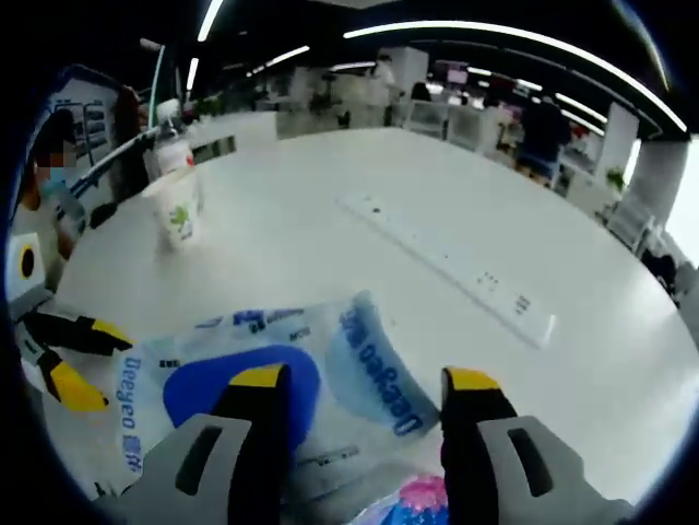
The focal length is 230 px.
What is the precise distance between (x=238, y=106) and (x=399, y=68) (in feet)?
11.419

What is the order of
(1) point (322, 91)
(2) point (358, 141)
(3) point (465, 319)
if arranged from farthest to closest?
(1) point (322, 91)
(2) point (358, 141)
(3) point (465, 319)

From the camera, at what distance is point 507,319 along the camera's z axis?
0.552 ft

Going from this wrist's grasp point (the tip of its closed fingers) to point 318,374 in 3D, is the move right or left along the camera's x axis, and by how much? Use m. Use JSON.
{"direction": "left", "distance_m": 0.036}

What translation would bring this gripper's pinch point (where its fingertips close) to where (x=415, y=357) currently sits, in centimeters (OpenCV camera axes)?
(2.5, 0.6, 1.8)

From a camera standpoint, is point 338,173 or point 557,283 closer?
point 557,283

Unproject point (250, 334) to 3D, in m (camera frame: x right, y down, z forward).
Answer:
(-0.076, 0.047, 0.142)

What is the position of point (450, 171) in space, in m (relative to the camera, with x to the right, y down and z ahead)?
(0.190, -0.204, 0.443)

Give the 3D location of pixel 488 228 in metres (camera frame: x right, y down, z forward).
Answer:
(0.171, -0.052, 0.276)

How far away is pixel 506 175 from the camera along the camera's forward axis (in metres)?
0.499

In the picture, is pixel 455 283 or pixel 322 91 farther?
pixel 322 91

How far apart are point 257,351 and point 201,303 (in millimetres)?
84

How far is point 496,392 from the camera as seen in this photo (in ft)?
0.237

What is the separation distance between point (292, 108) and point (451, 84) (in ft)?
11.429

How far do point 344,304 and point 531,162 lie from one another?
244.1 centimetres

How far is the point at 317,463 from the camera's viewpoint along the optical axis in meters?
0.082

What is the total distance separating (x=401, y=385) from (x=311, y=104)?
5593 millimetres

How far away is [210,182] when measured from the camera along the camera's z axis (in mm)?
365

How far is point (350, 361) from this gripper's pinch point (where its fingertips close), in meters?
0.018

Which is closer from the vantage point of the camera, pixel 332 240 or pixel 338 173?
pixel 332 240

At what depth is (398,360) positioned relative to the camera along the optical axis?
11.7cm

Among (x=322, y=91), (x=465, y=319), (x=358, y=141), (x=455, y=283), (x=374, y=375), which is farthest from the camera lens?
(x=322, y=91)

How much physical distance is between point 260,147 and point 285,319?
60.0cm

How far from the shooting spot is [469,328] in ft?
0.533

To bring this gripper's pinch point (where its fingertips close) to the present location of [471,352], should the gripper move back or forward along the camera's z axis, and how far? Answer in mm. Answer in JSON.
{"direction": "forward", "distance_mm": 19}

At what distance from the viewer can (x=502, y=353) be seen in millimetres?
145

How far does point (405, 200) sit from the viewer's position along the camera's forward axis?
0.313m
